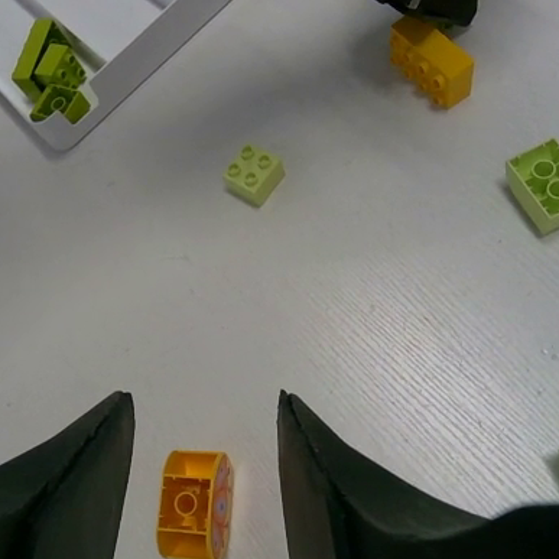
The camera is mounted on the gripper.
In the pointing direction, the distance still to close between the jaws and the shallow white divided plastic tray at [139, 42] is 39.5 cm.
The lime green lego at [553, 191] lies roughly 30.1 cm from the fingertips.
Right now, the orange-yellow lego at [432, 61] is 33.2 cm from the gripper tips.
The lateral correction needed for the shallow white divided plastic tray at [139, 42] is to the left.
